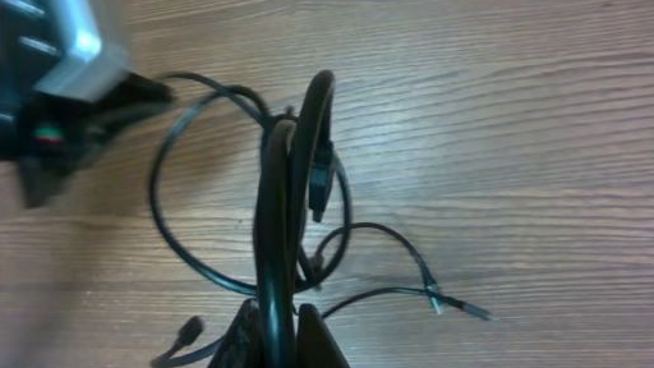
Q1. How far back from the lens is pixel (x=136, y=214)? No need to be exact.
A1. Pixel (x=136, y=214) sits about 43 centimeters away.

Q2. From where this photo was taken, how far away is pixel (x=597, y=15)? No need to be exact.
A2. It's roughly 41 centimeters from the lens.

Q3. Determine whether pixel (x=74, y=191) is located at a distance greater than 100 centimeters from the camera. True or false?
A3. false

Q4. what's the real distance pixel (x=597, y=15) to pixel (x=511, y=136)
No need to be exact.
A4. approx 14 centimeters

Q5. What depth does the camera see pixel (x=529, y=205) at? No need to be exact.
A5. I'd estimate 40 centimeters.

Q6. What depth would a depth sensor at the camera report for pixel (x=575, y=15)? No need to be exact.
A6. Depth: 41 centimeters.

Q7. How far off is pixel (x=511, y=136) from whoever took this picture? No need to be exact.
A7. Somewhere near 41 centimeters.

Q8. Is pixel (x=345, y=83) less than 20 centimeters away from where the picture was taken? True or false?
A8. false

